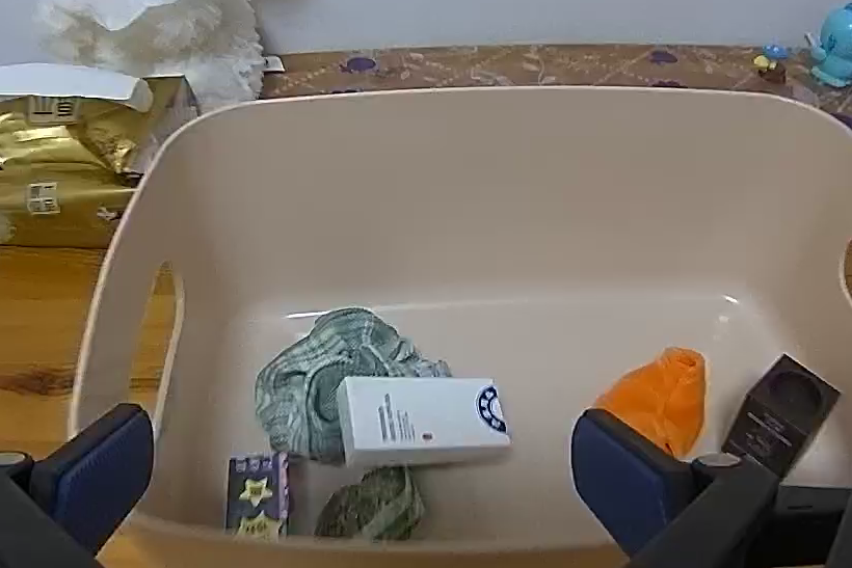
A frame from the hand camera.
Which horizontal direction in the frame leads the blue figurine located at 842,44 to the gold foil box located at 41,168?
Answer: left
Quick one: in the image, is the orange cloth located at 660,397 right of the blue figurine located at 842,44 or left of it?
Answer: left
Which way across the photo must the green checked cloth located at 331,376 be dragged so that it reaches the blue figurine located at 842,44? Answer right or left.
Answer: right
